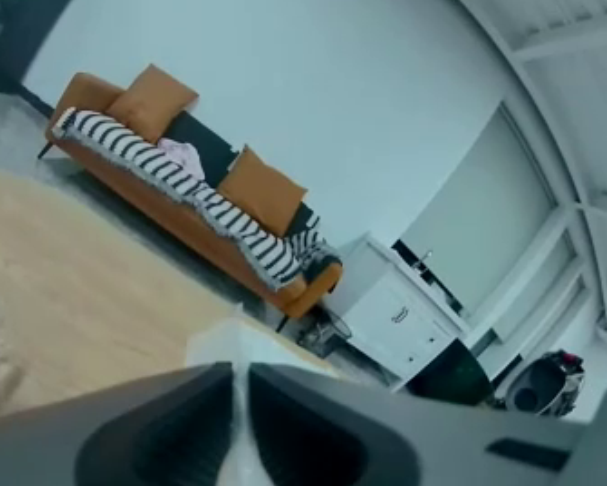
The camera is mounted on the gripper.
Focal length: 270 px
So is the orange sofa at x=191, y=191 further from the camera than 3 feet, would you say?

Yes

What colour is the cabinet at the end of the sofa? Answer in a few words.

It is white.

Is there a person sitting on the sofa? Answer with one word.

No

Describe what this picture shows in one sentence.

A tilted view of a room with a brown-orange sofa covered by a striped blanket and cushions, a white cabinet beside it, and a pale wooden surface in front of the dark gripper.

